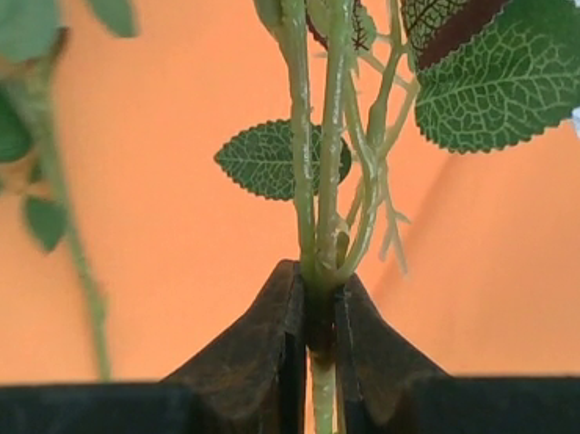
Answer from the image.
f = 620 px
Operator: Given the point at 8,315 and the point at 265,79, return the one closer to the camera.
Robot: The point at 8,315.
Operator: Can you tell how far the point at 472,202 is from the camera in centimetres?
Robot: 41.1 cm.
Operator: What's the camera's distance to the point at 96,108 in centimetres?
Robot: 31.7 cm.
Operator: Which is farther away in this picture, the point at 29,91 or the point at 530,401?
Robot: The point at 29,91.
